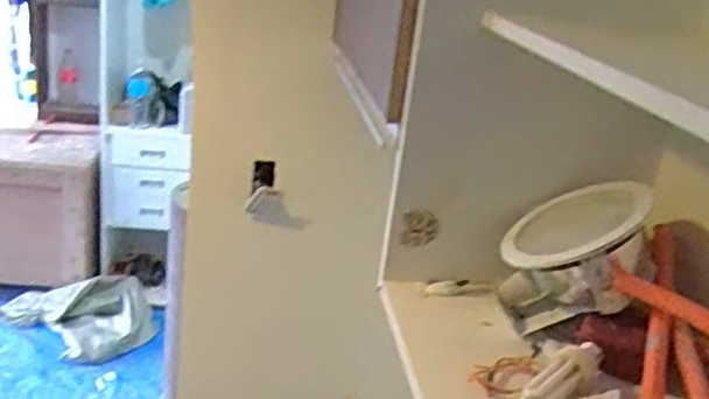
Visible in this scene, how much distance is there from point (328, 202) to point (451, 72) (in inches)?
38.81

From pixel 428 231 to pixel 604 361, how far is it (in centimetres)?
26.7

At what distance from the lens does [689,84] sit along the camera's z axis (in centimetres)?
86.5

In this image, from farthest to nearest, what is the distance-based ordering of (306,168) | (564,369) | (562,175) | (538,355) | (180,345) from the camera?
(180,345) → (306,168) → (562,175) → (538,355) → (564,369)

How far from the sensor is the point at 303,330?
202.2cm

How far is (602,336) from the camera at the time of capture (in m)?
0.841

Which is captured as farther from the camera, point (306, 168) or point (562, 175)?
point (306, 168)

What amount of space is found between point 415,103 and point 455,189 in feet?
0.411

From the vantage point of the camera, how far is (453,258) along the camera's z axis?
0.975 metres

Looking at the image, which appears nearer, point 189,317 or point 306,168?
point 306,168

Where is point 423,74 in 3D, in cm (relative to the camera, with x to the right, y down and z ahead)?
(8.6, -15.5, 90.2)

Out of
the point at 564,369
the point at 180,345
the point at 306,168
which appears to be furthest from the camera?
the point at 180,345

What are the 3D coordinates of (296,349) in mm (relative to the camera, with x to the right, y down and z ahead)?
(-162, 419, 2038)

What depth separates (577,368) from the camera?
77.7cm

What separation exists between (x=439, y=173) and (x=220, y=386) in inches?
54.05

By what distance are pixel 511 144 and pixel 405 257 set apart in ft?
0.667

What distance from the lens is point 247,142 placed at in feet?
5.602

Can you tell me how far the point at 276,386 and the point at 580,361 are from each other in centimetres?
141.8

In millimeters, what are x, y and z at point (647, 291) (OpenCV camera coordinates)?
(324, 101, 804)

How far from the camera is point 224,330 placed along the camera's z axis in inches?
80.45

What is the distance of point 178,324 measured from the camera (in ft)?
6.667

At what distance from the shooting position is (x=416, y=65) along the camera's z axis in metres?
0.898
